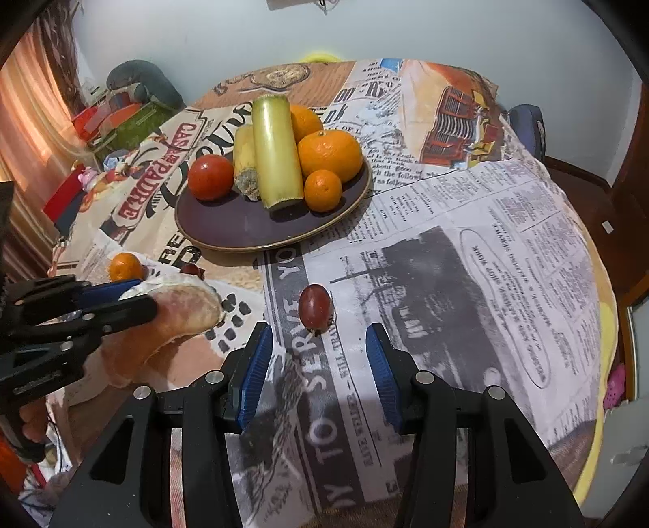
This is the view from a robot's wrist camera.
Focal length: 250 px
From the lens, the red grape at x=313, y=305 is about 150 millimeters away.
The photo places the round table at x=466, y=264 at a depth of 161 millimeters.
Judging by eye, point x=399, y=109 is 291 millimeters from the camera.
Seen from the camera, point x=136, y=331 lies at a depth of 130 millimeters.
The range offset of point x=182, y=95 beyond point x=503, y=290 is 982 millimeters.
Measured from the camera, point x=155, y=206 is 274 millimeters away.
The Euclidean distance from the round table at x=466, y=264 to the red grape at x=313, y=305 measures 115 millimeters.
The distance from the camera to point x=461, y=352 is 130 millimeters.
